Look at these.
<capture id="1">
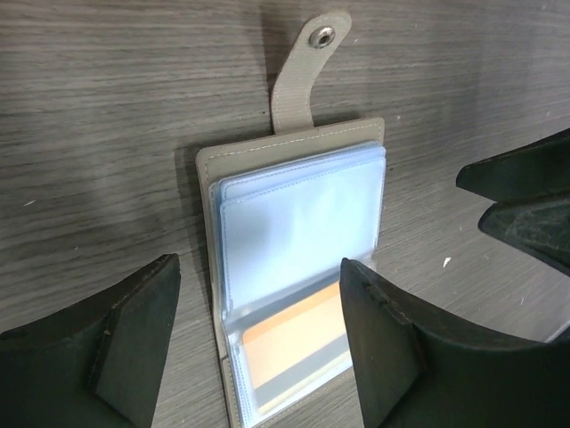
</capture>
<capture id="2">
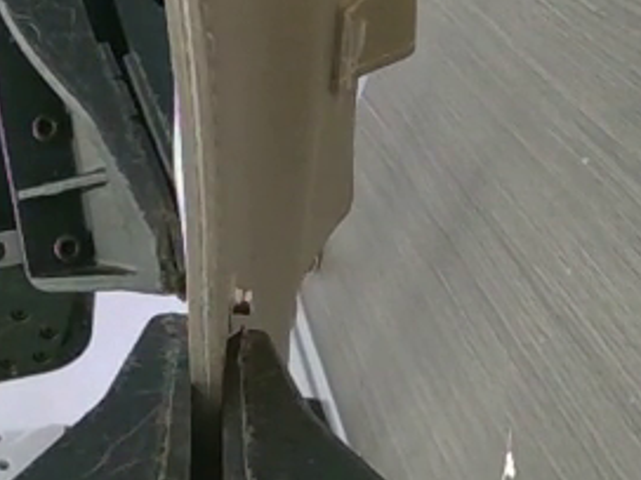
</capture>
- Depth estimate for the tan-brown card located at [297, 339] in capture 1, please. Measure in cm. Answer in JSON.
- {"result_cm": 20.1}
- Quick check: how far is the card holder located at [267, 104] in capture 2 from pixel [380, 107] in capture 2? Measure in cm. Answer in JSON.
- {"result_cm": 51.7}
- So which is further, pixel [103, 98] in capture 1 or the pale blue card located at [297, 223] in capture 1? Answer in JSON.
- {"result": "pale blue card located at [297, 223] in capture 1"}
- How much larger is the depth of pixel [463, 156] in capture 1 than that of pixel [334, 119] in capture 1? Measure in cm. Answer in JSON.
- {"result_cm": 8.4}
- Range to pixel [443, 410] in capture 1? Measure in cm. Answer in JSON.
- {"result_cm": 6.5}
